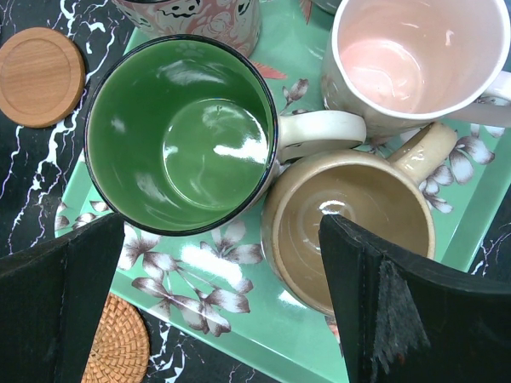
Distance from the fingertips to the tan mug @ column 370, row 189: 0.11 m.
For alignment with the green tray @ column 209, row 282, the direction of travel is left.
Moving straight along its axis, the tool tip reaches the level of the green mug @ column 188, row 140 after 0.11 m.
